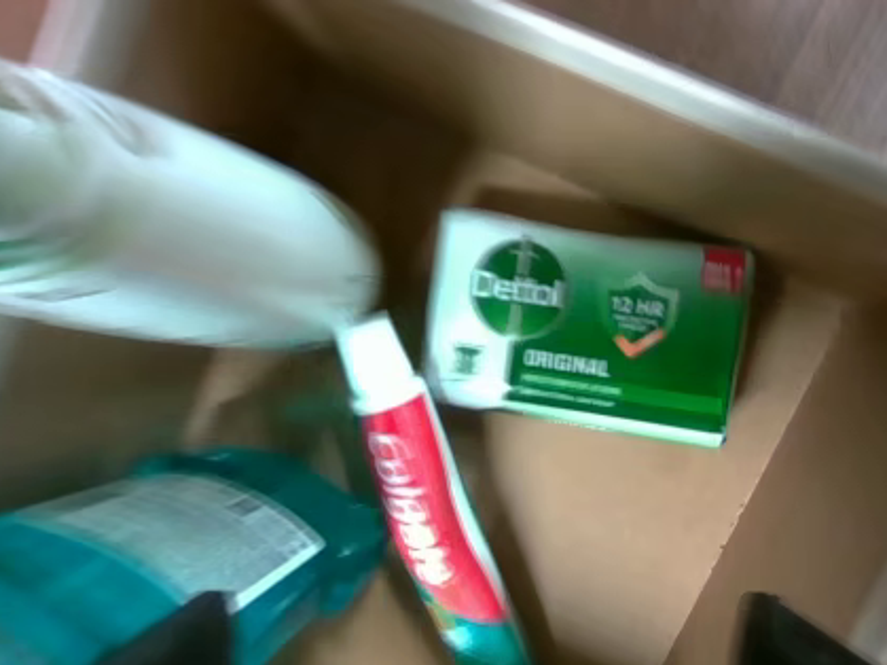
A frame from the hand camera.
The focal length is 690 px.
**Report the horizontal and vertical correction that brings the gripper in line with the container @ <650, 147>. Answer in metres. Return JSON. Use signs: + is right and up.**
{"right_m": 0.033, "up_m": 0.054}

**Forward gap along the gripper's axis between gripper tips and the toothpaste tube @ <430, 515> in metres? Return JSON.**
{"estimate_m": 0.086}

**Please report the left/right offset of the toothpaste tube @ <430, 515> from the gripper. Answer in metres. Return JSON. Use signs: + is right.**
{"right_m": -0.016}

**How far forward along the approach axis does the container @ <650, 147> sit relative to the gripper's fingertips in metres? Return JSON.**
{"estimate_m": 0.076}

